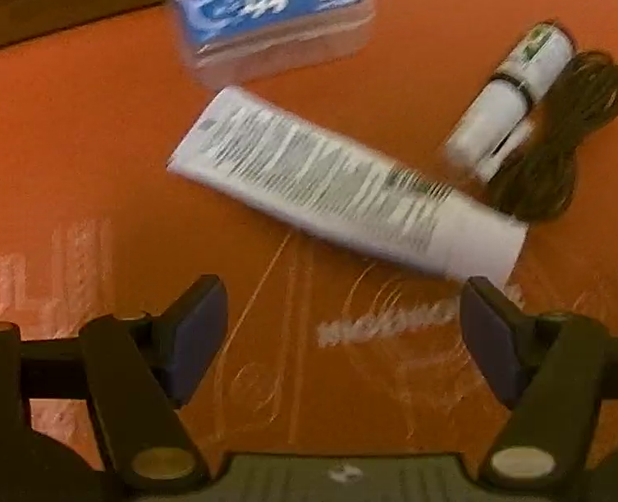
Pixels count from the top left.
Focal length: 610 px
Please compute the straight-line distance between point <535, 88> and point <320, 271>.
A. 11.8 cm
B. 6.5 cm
A.
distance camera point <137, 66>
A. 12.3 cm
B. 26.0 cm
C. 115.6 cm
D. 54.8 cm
B.
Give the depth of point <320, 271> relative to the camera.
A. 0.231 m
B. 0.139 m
A.
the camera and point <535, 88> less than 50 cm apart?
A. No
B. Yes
B.
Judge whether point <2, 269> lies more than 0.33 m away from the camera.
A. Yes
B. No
B.
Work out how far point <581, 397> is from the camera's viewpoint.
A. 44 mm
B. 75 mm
B.
